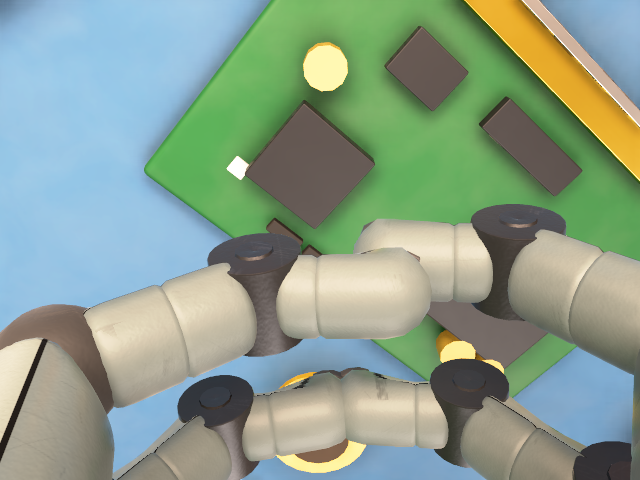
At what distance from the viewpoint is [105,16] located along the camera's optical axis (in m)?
0.289

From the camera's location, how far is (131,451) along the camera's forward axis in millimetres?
412

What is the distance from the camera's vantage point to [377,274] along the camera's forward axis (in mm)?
91

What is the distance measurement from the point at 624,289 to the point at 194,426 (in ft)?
0.264

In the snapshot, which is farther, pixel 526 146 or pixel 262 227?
pixel 262 227

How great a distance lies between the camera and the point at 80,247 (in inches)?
13.52

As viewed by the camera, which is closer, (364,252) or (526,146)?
(364,252)

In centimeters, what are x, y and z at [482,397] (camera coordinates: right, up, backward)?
(3.2, -3.1, -11.4)

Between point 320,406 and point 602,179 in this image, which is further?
point 602,179

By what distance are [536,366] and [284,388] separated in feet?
0.963

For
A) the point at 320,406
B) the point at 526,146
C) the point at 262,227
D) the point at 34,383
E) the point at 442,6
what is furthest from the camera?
the point at 262,227

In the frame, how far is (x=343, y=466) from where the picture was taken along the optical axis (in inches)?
15.24

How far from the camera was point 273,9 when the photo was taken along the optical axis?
0.280 m

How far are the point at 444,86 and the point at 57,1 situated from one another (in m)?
0.199

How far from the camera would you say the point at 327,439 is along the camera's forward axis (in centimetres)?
11.9

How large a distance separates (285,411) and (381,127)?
0.214m

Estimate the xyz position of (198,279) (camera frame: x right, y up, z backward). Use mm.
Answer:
(-19, -6, -89)

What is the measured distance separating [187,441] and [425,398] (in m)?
0.048

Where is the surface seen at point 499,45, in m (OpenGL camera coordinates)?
(0.091, 0.098, -0.288)

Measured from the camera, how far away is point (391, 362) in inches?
15.04

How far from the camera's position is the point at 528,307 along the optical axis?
9.3cm

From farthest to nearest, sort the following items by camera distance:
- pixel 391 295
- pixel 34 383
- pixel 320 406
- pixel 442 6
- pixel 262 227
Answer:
pixel 262 227 → pixel 442 6 → pixel 320 406 → pixel 391 295 → pixel 34 383
